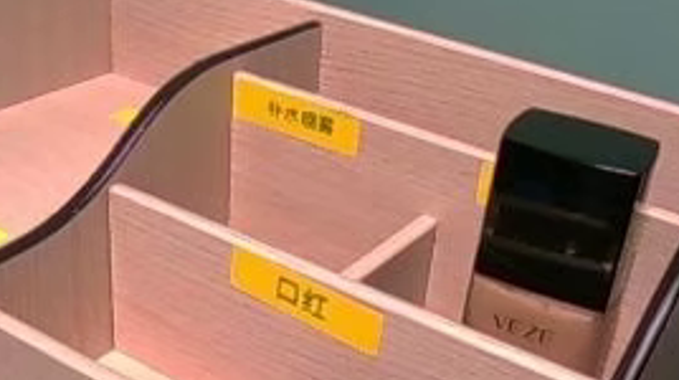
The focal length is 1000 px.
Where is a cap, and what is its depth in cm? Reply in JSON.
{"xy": [571, 176], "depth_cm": 24.4}
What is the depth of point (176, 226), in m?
0.289
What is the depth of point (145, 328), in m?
0.316
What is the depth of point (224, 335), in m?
0.296
